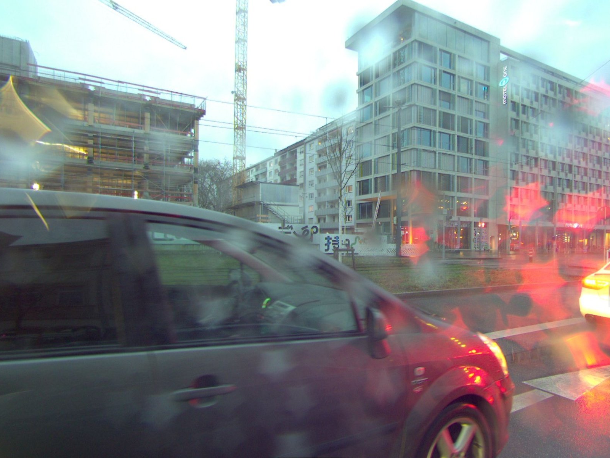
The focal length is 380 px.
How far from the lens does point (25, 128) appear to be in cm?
3538

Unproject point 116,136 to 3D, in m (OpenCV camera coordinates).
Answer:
(-21.04, -9.91, 42.50)

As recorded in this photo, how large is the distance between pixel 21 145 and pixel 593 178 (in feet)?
313

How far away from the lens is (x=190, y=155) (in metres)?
43.1

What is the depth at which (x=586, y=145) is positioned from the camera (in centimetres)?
7540

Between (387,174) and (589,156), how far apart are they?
48.9 metres

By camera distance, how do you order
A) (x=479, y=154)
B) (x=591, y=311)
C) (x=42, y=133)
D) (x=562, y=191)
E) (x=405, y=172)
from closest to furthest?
(x=591, y=311) < (x=42, y=133) < (x=405, y=172) < (x=479, y=154) < (x=562, y=191)

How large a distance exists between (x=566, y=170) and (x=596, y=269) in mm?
81053

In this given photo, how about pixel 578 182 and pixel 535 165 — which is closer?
pixel 535 165

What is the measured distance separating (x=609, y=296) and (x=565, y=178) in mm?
81877

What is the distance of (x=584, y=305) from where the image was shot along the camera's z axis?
553 cm

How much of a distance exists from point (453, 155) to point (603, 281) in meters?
58.3

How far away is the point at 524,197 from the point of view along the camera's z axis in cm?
6494

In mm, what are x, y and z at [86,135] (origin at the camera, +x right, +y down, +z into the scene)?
(-22526, -9295, 39303)

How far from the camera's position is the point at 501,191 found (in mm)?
62964

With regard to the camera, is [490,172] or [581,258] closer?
[581,258]

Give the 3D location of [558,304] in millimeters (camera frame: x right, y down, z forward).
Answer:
(3969, 1133, 5798)

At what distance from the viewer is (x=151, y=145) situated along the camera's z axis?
4677 cm

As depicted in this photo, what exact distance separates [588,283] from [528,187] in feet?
231

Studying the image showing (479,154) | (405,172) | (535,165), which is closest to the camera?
(405,172)

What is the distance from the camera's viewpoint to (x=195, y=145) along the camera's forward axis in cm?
4465

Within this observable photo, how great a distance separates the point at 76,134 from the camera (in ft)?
137

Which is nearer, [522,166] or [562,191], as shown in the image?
[522,166]
